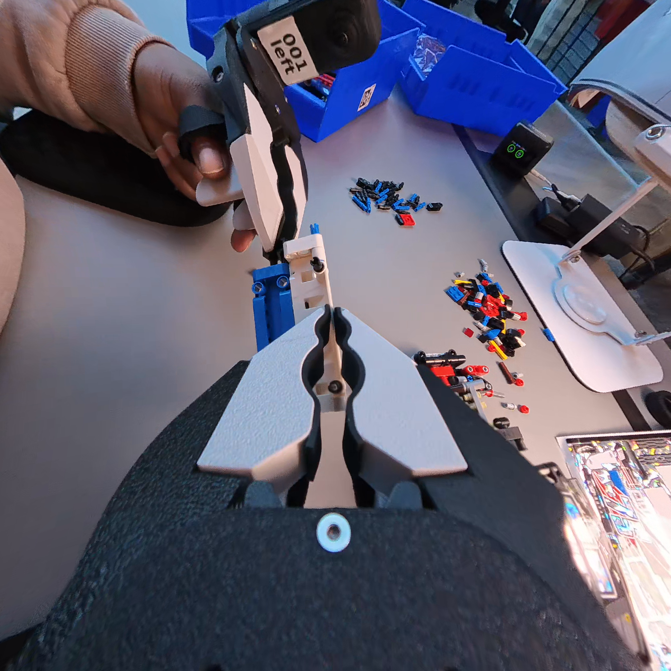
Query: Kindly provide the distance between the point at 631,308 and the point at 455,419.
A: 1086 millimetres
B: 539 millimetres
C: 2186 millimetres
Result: B: 539 millimetres
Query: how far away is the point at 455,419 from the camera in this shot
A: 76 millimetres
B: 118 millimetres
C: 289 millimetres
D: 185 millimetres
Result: A: 76 millimetres
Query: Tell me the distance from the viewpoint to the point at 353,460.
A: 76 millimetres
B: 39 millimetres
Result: A: 76 millimetres
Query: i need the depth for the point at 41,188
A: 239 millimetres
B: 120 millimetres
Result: A: 239 millimetres
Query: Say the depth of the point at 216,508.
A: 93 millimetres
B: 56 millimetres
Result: B: 56 millimetres
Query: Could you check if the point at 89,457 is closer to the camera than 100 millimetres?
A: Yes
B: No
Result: B: No
